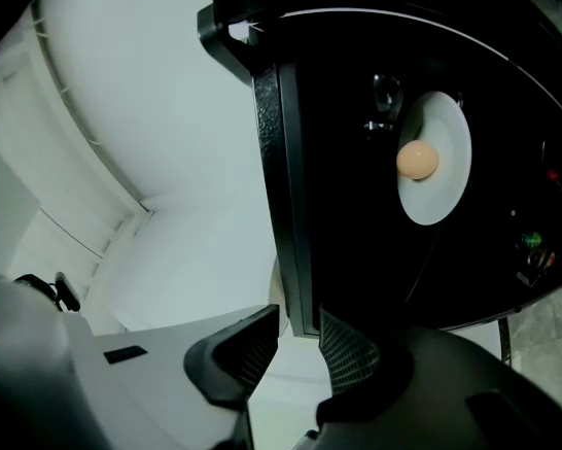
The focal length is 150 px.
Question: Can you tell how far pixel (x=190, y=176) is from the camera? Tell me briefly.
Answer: Roughly 0.998 m.

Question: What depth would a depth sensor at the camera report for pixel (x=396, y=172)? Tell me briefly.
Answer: Close to 0.193 m.

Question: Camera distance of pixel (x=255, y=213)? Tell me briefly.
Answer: Around 0.987 m.

